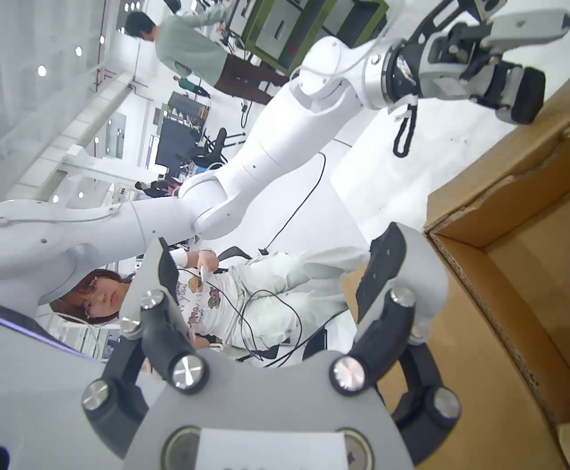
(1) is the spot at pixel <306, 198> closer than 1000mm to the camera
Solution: no
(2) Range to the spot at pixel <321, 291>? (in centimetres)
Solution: 82.7cm
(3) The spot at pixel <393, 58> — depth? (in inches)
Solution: 8.2in
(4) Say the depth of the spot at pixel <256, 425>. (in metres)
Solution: 0.048m
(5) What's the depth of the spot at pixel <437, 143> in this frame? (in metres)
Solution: 0.364m
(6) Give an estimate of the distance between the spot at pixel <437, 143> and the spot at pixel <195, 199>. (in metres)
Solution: 0.448m
